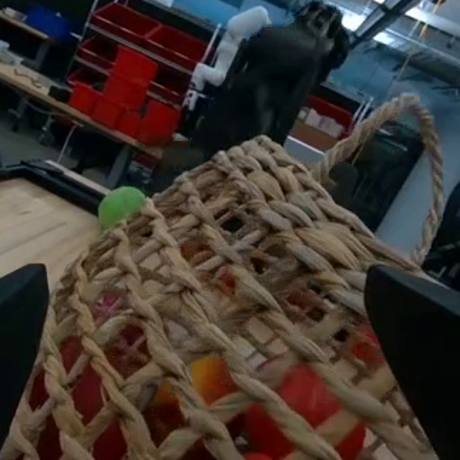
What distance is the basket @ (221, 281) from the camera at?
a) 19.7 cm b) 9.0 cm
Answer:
a
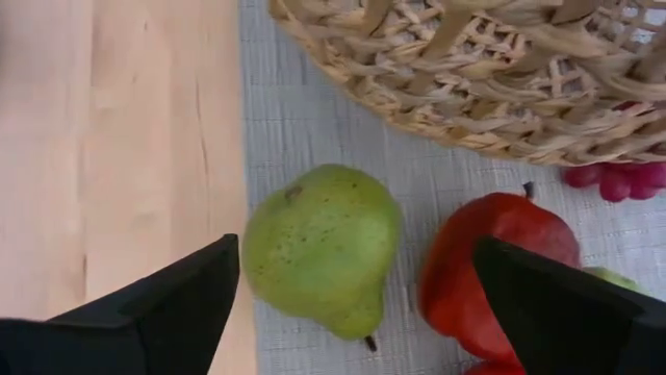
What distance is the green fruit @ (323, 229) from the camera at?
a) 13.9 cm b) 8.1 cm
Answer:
a
